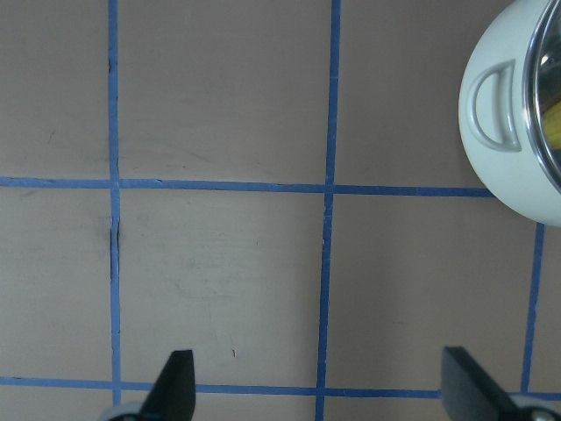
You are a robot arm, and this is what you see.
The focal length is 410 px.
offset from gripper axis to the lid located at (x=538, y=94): 18.3 centimeters to the right, 13.1 centimeters up.
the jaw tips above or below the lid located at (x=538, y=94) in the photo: Below.
